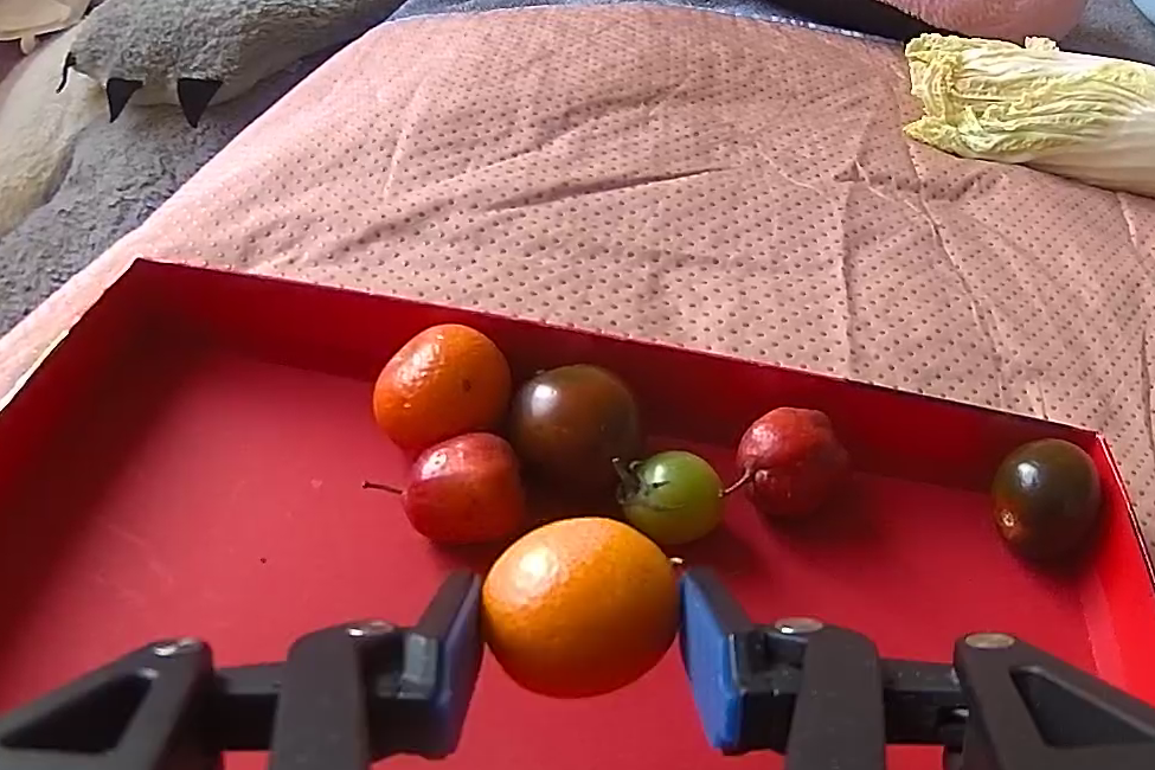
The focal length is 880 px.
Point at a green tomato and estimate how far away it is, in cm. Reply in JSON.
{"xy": [669, 494], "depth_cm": 23.1}
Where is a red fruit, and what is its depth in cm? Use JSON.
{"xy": [795, 462], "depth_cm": 24.0}
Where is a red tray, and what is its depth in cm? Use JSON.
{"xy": [177, 473], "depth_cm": 24.1}
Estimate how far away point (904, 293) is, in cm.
34.5
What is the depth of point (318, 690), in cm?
8.3
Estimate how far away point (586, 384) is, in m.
0.243
